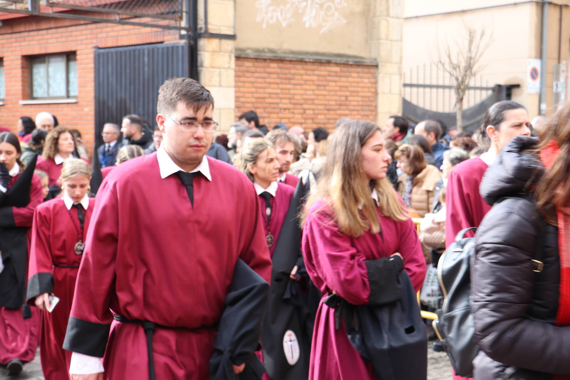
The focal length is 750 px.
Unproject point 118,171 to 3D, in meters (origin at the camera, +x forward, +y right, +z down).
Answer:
(3.31, -0.74, -0.08)

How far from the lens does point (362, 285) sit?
393 centimetres

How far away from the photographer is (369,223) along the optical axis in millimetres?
4117

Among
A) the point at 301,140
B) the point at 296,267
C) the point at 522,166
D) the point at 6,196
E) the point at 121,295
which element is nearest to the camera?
the point at 522,166

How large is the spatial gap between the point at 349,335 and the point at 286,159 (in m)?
3.14

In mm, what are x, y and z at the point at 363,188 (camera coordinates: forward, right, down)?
(4195, 439, -8)

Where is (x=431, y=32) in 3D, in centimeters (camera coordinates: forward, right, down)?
(2362, 462, -496)

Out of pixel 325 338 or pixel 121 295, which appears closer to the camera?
pixel 121 295

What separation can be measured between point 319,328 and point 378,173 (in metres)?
0.94

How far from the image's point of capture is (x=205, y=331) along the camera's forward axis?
331 cm

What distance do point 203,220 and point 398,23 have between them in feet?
39.2

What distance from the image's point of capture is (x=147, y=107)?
12.4 m

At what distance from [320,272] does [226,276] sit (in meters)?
0.93

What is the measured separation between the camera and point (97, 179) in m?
7.82

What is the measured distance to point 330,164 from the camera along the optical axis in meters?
4.36

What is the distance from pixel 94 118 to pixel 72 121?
0.91m

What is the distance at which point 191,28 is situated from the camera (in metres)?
11.8

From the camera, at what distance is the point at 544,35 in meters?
20.8

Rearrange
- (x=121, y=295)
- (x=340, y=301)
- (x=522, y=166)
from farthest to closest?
(x=340, y=301)
(x=121, y=295)
(x=522, y=166)

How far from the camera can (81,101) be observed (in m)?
14.1

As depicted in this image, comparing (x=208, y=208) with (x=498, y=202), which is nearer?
(x=498, y=202)

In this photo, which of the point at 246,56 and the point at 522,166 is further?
the point at 246,56

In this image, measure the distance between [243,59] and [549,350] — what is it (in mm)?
10784
